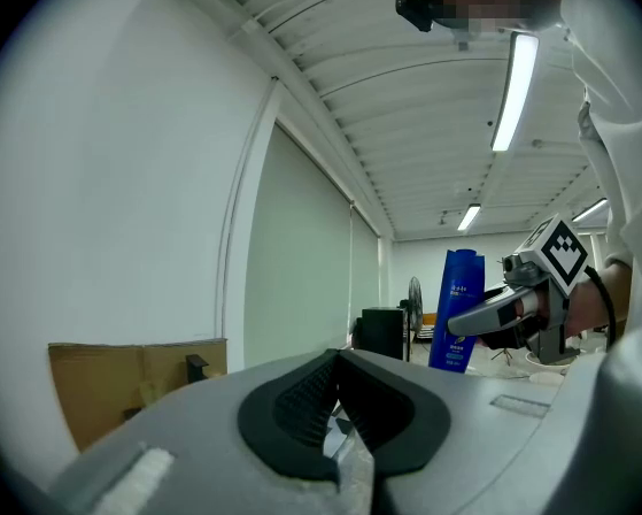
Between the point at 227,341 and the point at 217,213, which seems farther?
the point at 217,213

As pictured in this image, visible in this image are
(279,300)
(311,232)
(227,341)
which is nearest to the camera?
(227,341)

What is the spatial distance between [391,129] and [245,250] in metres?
1.925

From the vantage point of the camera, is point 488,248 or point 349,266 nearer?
point 349,266

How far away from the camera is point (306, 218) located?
1.582 metres

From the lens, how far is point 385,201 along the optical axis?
3.051 meters

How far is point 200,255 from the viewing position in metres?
0.608

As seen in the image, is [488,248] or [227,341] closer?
[227,341]

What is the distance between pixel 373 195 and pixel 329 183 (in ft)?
3.555

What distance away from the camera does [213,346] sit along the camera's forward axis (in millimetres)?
553

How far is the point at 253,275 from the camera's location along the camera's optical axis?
1.043 metres

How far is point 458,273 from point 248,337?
108.6cm

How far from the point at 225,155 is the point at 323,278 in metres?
1.342

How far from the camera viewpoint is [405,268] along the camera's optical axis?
168.11 inches

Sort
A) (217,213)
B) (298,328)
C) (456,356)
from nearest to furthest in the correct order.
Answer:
(456,356) < (217,213) < (298,328)

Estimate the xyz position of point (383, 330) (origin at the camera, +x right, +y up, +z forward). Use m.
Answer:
(0.587, -0.694, 1.503)

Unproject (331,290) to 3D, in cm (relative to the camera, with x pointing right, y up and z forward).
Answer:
(11.3, -36.2, 188.5)

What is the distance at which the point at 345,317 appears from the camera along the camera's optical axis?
7.007 ft

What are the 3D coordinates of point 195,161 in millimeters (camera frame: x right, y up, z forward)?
(-520, 401, 594)

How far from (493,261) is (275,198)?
208.71 inches

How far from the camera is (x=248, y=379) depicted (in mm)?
62

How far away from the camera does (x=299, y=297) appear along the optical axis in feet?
4.620

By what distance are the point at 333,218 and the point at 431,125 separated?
1528 mm
